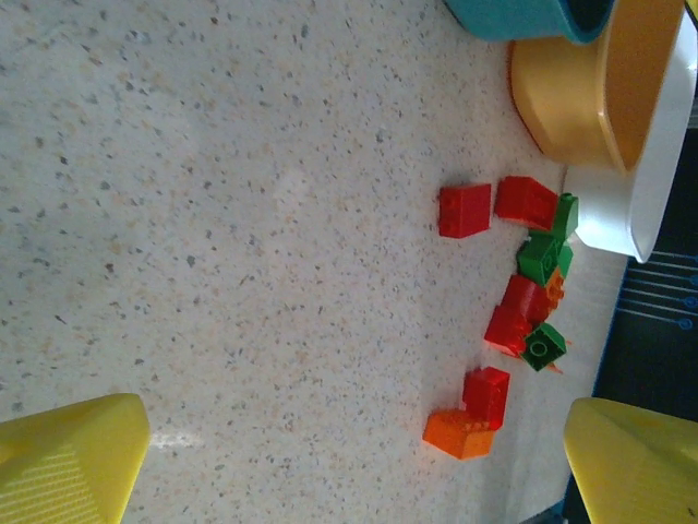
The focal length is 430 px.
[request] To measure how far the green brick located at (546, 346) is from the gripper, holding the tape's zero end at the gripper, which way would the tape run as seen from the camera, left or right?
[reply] right
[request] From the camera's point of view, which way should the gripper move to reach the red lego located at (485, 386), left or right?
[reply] right
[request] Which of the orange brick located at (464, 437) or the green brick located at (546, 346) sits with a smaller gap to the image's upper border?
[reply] the green brick
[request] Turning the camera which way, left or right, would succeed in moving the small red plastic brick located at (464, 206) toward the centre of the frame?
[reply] right
